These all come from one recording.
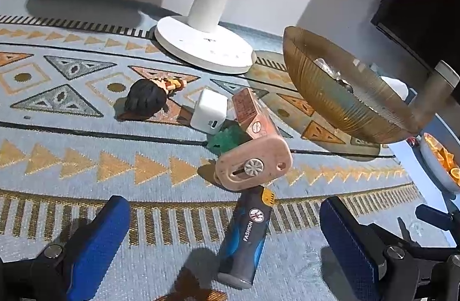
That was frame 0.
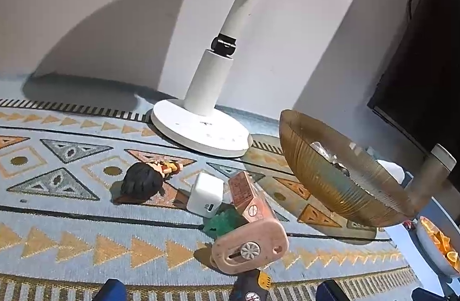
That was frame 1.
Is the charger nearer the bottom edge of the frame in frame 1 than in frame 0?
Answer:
yes
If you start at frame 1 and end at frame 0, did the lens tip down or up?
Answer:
down
